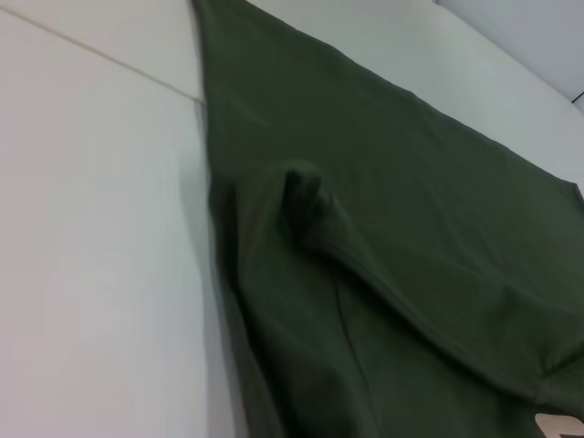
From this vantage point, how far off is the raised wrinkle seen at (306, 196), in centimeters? 29.8 cm
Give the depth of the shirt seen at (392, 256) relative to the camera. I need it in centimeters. 34.0 cm
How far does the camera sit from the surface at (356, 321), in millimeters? 280 mm
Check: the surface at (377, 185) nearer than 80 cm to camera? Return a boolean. True
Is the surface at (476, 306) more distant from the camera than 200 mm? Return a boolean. True
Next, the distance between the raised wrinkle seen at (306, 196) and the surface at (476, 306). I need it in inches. 5.8 in
